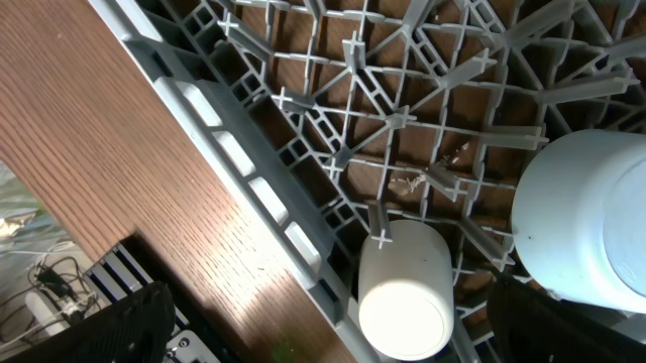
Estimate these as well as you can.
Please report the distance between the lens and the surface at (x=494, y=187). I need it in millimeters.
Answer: 268 mm
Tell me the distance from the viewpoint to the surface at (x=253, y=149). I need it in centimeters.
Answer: 25.1 cm
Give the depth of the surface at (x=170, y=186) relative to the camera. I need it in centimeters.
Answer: 32.0 cm
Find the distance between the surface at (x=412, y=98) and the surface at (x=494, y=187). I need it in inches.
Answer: 3.9 in
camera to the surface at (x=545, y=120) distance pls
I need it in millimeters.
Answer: 258 mm
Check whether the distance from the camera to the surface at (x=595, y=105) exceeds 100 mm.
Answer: Yep
